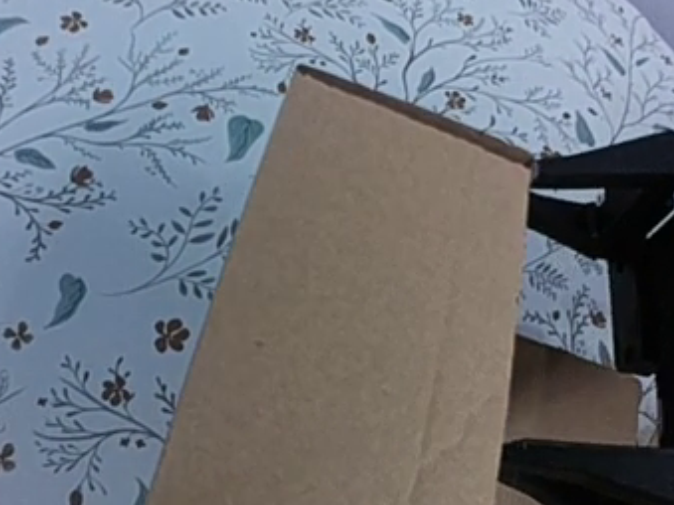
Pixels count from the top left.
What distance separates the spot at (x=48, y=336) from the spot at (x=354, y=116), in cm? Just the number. 19.6
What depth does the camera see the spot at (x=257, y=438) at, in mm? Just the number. 106
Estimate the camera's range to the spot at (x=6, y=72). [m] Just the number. 0.331
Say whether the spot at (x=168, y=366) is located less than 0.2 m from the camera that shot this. No
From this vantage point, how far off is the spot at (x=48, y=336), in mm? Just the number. 276
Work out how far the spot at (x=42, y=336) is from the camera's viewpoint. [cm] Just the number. 27.5
